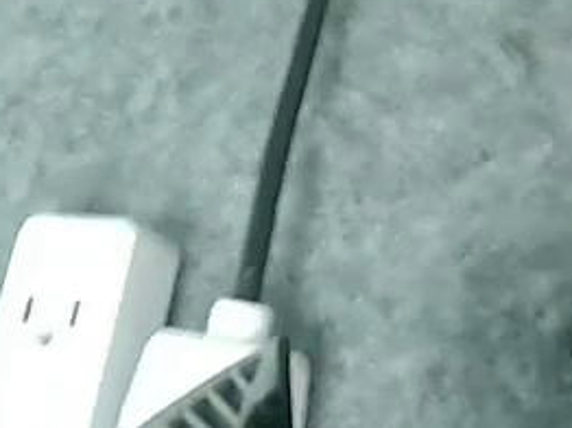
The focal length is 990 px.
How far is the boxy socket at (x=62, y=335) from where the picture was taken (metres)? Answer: 0.170 m
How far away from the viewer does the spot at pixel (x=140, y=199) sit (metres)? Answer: 0.193 m
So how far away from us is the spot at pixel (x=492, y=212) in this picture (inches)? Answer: 6.5 in
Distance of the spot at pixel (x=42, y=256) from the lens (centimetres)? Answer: 17.7 cm
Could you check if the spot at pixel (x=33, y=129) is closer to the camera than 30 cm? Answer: yes
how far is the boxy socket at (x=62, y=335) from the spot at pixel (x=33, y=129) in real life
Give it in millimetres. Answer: 54 mm
